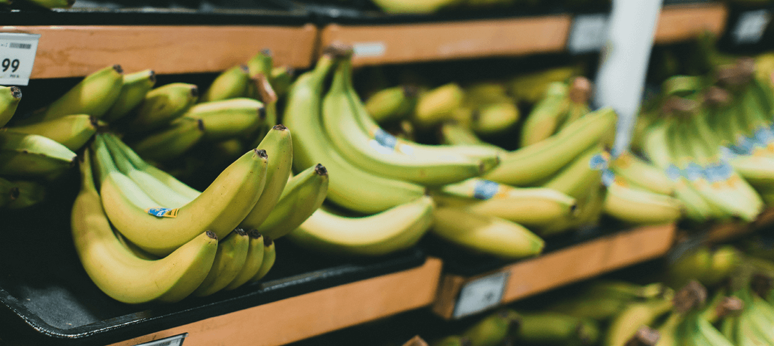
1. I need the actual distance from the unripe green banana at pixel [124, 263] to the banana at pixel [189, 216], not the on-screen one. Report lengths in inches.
It's about 3.6 inches.
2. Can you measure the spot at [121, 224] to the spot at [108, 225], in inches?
The distance is about 1.2 inches.
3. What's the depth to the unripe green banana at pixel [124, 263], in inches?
28.4 inches from the camera.
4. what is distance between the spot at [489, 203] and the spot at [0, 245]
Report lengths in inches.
Just about 26.3 inches.
